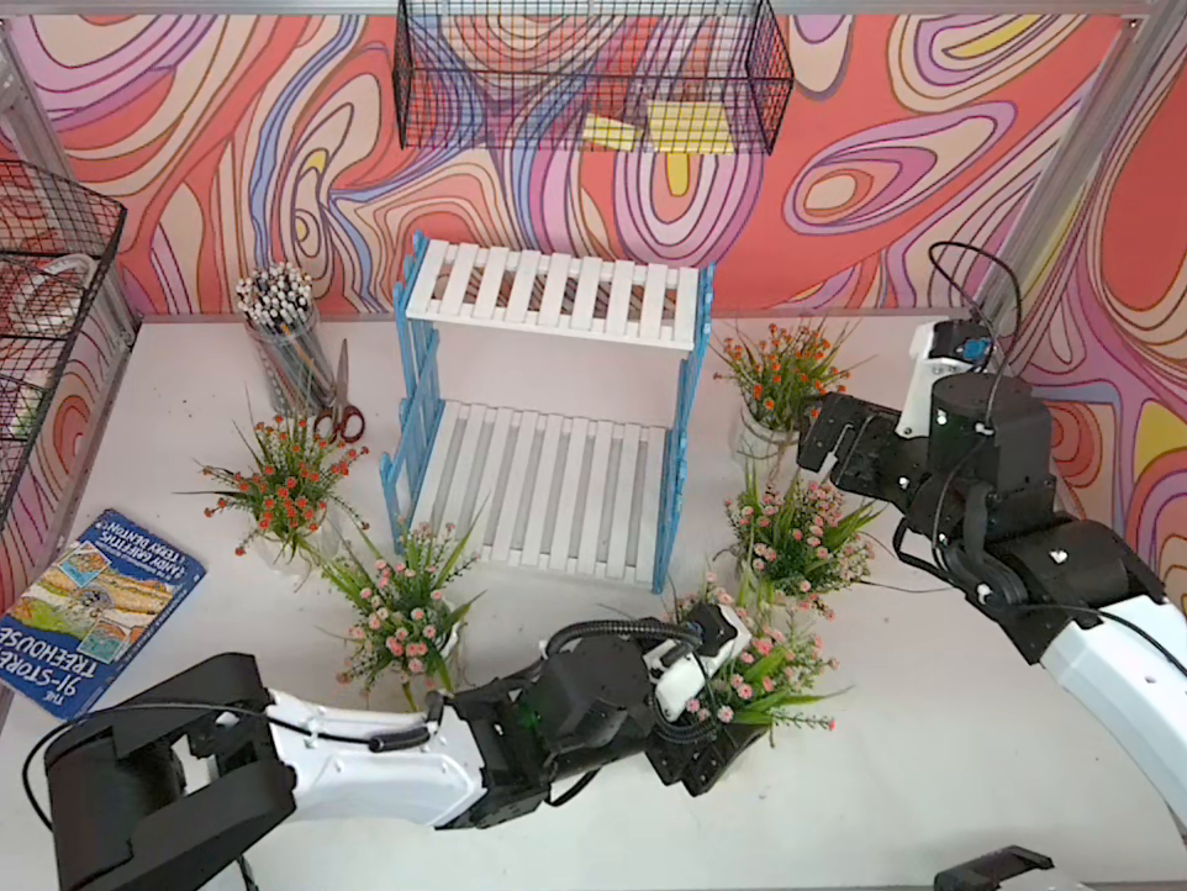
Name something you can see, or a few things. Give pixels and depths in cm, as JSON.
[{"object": "pencil cup holder", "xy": [274, 300], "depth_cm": 98.6}, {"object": "red handled scissors", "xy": [344, 422], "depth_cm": 111.4}]
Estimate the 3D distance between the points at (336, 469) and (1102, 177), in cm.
93.0
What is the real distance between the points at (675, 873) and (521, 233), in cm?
75.0
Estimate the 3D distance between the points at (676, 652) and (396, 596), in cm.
25.7
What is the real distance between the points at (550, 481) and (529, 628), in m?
0.176
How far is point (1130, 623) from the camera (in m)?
0.483
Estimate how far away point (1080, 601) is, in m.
0.507
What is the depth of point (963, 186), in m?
1.132
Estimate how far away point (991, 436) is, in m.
0.547
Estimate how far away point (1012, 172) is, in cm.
111.2
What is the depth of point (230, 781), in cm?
48.4
